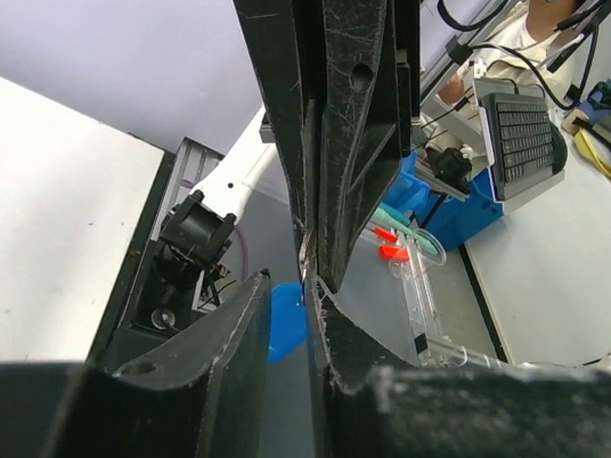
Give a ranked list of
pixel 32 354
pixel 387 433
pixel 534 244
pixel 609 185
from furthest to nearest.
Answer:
pixel 534 244 → pixel 609 185 → pixel 32 354 → pixel 387 433

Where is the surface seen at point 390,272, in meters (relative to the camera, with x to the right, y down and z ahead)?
(0.176, 0.091, 0.931)

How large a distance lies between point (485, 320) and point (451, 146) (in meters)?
1.466

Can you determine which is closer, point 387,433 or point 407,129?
point 387,433

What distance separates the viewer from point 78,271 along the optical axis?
0.549 m

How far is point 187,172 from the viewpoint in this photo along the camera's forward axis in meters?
0.776

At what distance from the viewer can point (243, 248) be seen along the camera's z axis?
735 millimetres

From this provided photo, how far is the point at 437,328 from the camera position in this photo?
34.41 inches

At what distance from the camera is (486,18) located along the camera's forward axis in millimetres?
626

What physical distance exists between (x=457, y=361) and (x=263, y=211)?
45.8 centimetres

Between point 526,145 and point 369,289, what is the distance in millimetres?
368

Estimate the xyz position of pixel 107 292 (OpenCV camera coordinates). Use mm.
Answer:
(-247, 79, 555)

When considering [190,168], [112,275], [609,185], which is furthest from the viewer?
[609,185]

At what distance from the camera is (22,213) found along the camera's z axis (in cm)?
55.5

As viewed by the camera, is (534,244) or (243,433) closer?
(243,433)

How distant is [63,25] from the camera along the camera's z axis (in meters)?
0.673

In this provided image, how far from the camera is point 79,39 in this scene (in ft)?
2.259

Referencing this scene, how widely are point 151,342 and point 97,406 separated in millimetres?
551

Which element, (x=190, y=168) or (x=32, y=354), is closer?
(x=32, y=354)

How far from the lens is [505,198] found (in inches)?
24.09

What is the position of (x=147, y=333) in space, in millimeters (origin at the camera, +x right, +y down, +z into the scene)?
(-195, 129, 549)

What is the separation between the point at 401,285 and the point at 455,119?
0.344 metres

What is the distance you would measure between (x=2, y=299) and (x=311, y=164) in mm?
466
